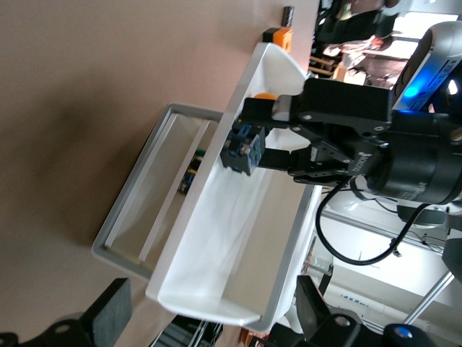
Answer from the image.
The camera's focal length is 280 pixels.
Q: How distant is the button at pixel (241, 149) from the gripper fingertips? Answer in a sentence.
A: I'd put it at 117 millimeters.
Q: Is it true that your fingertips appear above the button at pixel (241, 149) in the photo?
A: No.
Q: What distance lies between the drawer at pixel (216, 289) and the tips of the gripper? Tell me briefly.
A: Estimated at 201 millimeters.
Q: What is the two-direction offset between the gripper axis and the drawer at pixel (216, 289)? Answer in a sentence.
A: It's 10 millimeters to the left and 94 millimeters down.
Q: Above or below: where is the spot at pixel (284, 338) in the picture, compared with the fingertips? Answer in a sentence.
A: The spot at pixel (284, 338) appears below the fingertips in the picture.
